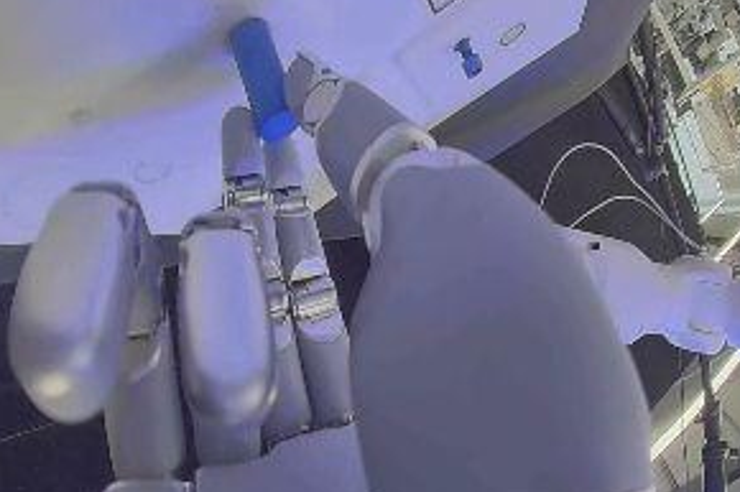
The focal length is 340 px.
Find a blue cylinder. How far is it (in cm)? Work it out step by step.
Position in the image: (251, 42)
Edge pixels: (245, 19), (281, 138)
Apparent size = √((281 − 245)² + (138 − 19)²) = 124 px
True size ≈ 4.6 cm
Distance from the camera = focal length × true size / apparent size = 340 × 4.6 / 124 = 12.6 cm
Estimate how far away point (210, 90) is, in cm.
16.0
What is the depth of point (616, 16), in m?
0.32
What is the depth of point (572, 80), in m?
0.47
